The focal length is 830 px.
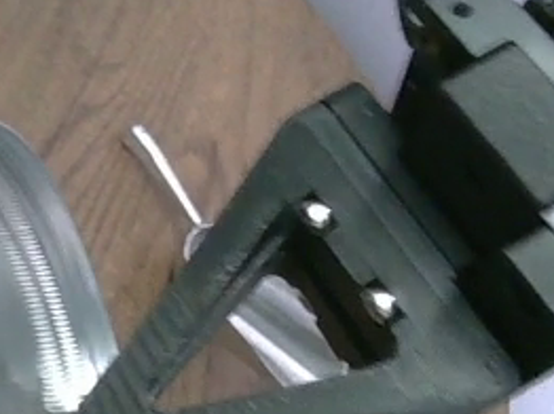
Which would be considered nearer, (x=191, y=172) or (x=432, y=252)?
(x=432, y=252)

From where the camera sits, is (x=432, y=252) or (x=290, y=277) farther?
(x=290, y=277)

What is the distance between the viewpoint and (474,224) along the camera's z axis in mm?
157

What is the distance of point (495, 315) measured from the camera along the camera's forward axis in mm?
151

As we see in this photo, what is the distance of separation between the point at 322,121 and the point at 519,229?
1.71 inches

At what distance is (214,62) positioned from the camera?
0.542 metres

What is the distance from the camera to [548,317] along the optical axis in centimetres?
13.7

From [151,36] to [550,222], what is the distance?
0.389 meters

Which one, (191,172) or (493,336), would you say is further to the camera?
(191,172)

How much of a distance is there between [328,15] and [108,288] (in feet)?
1.413

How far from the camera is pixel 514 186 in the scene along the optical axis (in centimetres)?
14.2

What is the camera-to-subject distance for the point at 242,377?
477mm

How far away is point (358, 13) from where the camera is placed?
0.757m

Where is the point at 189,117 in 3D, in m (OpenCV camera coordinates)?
(-0.054, -0.054, 0.503)

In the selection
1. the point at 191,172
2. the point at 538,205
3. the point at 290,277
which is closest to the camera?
the point at 538,205

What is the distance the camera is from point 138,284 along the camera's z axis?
426 millimetres

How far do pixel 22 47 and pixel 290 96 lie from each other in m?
0.247

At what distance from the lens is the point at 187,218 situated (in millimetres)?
475

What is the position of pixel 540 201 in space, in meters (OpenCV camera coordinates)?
(0.040, -0.001, 0.139)

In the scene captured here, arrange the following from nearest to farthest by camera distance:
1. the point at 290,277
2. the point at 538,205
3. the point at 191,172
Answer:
the point at 538,205 < the point at 290,277 < the point at 191,172

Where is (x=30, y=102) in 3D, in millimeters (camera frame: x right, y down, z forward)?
(-122, -52, 400)

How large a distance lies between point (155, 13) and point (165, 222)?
0.135 m

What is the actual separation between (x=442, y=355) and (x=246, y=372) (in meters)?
0.338
